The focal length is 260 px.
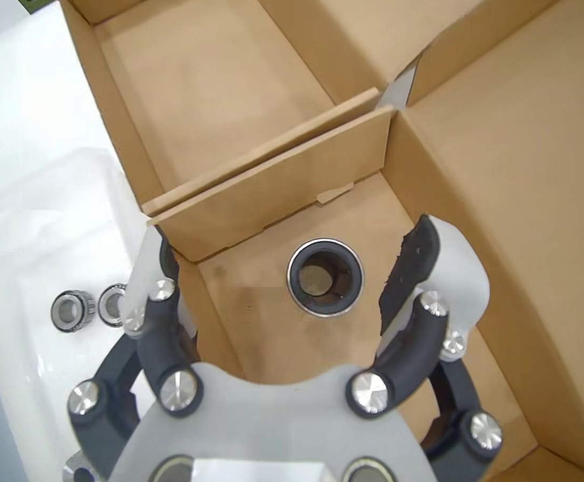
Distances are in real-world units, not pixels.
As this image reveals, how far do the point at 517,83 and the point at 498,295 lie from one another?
14.0 centimetres

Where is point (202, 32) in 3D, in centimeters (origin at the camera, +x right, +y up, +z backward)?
(-10.7, 24.8, -26.8)

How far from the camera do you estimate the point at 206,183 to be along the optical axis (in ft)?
0.584

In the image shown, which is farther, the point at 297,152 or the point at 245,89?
the point at 245,89

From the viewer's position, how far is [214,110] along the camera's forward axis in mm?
255

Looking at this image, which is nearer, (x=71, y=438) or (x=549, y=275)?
(x=549, y=275)

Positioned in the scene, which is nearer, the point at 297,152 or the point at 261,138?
the point at 297,152

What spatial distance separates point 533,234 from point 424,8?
0.187 meters

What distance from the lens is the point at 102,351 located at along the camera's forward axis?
0.764 ft

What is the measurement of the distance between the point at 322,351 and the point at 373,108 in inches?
8.11

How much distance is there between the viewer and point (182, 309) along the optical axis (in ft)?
0.285

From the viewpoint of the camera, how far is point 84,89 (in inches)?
10.59

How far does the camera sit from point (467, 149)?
0.527 ft

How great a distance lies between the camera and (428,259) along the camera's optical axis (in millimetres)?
85

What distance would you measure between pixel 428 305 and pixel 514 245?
13.0cm

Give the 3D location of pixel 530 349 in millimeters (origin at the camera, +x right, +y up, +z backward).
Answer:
(165, -76, -173)

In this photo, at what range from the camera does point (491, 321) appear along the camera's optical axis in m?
0.198
